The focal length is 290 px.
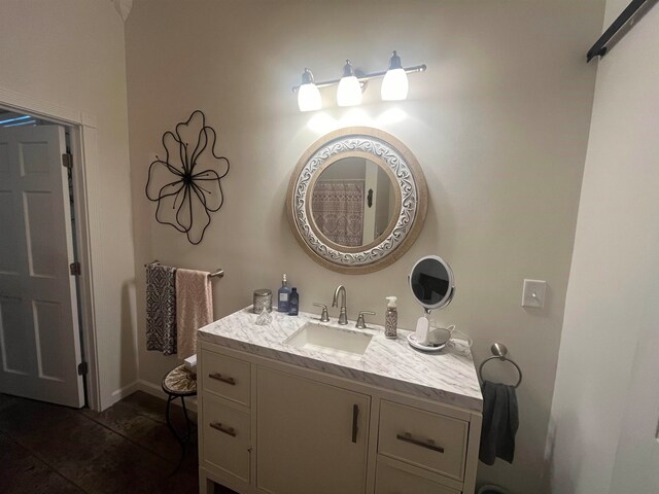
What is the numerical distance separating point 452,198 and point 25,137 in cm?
264

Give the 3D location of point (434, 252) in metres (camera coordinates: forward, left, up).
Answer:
(1.34, -0.49, -0.03)

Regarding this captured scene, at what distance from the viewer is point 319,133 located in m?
1.50

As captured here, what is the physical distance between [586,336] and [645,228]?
0.45 m

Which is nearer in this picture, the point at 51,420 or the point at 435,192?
the point at 435,192

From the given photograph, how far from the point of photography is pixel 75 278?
1.96 m

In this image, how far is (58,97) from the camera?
1713 mm

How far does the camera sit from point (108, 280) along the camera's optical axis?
2.05 meters

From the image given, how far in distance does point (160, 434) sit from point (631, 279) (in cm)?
246

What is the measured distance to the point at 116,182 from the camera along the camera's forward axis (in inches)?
81.3

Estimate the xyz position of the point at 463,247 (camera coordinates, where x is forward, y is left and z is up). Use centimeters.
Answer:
(129, -60, 0)

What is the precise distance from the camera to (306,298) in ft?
5.32

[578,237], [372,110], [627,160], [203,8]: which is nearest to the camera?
[627,160]

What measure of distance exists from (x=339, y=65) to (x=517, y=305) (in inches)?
55.2

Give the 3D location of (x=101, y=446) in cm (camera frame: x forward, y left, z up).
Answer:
(175, 139, -121)

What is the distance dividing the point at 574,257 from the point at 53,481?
8.93 ft

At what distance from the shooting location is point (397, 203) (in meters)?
1.35

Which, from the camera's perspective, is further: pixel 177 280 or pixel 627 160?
pixel 177 280

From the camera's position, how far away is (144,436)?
5.99 ft

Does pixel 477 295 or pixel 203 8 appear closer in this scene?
pixel 477 295

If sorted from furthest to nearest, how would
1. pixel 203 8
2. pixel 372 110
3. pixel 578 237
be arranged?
1. pixel 203 8
2. pixel 372 110
3. pixel 578 237

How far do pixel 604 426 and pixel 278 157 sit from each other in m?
1.69

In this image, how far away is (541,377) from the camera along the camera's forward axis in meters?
1.23
